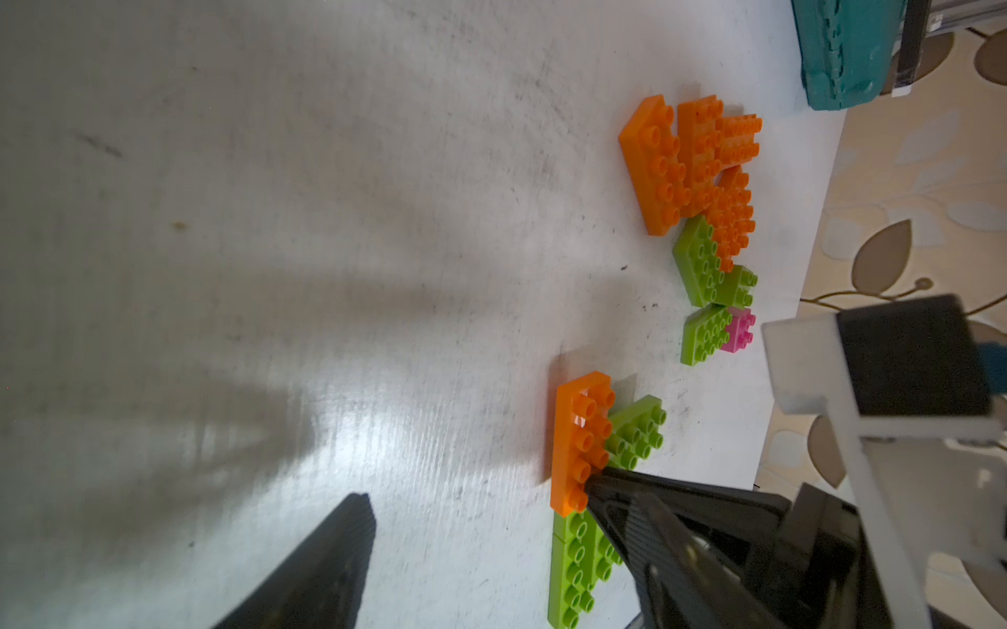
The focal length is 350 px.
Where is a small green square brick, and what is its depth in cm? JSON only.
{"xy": [697, 260], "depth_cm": 24.3}
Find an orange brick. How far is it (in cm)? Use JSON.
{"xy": [585, 398], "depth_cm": 16.4}
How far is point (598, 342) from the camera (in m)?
0.20
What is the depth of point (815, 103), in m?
0.37
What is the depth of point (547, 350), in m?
0.17
